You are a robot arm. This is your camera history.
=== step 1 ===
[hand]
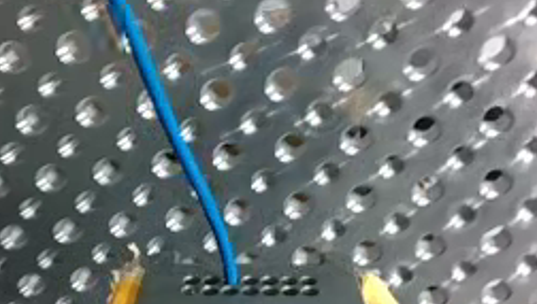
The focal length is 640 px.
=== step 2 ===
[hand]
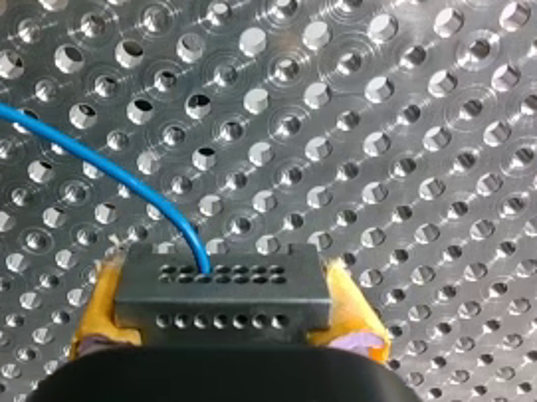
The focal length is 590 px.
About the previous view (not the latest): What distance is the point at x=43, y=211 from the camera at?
About 0.214 m.

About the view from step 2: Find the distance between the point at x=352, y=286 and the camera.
About 0.129 m.

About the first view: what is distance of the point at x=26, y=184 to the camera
About 0.211 m.

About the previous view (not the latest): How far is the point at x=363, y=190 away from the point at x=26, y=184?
About 0.111 m.

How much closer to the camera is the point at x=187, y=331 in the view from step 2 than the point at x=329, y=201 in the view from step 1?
0.092 m.

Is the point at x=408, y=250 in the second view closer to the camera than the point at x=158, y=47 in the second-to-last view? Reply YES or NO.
NO.

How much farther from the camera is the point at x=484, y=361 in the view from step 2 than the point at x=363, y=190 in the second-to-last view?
0.067 m.

